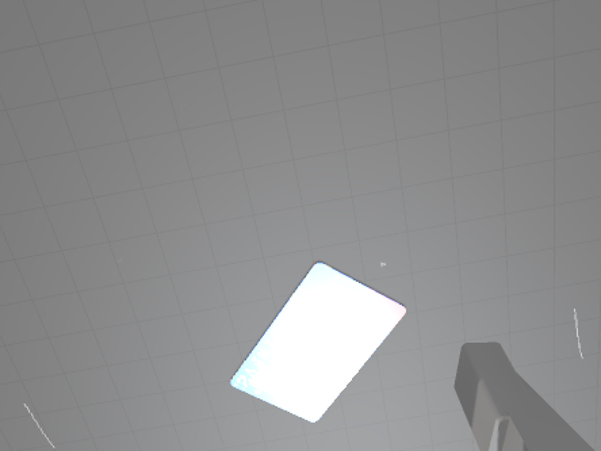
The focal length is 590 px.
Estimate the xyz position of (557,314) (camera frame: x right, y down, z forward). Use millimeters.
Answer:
(129, 45, 303)

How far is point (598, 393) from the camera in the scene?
12.92 inches

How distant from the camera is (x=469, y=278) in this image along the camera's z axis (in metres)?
0.29

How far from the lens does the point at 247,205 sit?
0.27 meters

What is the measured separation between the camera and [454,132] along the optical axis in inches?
10.12

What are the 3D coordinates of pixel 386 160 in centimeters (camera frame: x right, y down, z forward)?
(3.8, -2.9, 26.1)

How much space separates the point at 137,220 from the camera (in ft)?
0.88

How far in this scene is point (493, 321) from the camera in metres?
0.30

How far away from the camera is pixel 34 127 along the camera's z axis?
0.805ft

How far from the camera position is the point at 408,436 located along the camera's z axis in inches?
13.19
